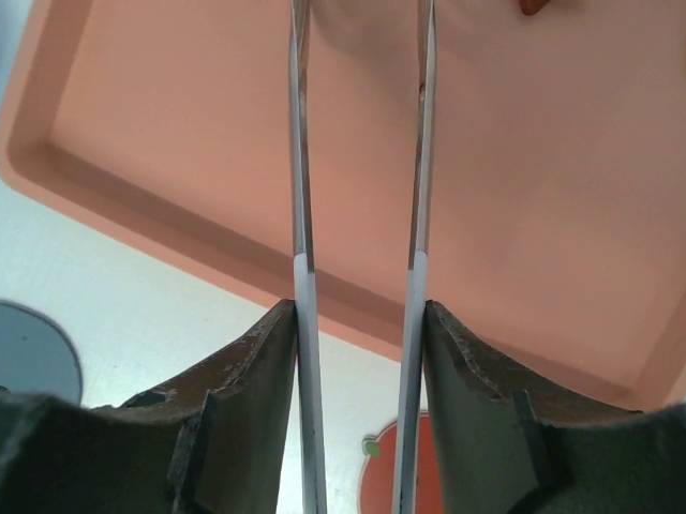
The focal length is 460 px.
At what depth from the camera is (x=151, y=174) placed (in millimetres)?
226

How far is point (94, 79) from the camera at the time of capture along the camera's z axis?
0.223 m

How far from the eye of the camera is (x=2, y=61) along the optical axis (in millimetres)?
238

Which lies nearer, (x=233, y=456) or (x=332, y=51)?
(x=233, y=456)

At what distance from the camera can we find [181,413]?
0.203 feet

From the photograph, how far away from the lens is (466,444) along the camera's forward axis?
0.275 ft

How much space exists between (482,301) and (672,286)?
95 mm

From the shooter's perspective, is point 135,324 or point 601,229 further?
point 135,324

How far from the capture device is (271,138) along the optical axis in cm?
22.2

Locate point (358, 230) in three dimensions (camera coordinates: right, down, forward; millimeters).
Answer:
(8, -13, 225)

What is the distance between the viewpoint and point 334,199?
22.4 cm

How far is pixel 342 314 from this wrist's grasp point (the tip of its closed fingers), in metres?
0.068

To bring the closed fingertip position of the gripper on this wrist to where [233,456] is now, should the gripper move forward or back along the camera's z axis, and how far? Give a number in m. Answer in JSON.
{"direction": "back", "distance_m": 0.076}

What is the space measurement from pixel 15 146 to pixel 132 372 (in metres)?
0.124

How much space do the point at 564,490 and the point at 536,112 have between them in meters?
0.201

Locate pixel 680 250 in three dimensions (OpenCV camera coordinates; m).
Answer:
(0.167, -0.003, 0.218)

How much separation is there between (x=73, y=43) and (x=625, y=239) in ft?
0.911

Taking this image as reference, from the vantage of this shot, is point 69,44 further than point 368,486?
No

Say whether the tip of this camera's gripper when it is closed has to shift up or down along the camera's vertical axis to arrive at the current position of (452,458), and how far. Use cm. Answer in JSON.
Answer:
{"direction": "down", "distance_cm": 2.6}

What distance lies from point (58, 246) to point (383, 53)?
0.194 m

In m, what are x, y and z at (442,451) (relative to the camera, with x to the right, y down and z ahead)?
(0.024, 0.046, 0.108)

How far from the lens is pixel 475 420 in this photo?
7.8cm

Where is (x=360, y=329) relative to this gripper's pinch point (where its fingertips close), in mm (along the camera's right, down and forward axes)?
(2, 16, 63)

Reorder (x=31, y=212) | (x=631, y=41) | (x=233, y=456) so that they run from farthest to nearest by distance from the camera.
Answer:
(x=31, y=212), (x=631, y=41), (x=233, y=456)

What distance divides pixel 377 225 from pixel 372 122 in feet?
0.161

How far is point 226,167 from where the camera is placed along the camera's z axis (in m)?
0.225

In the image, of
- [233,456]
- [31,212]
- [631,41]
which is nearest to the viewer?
[233,456]
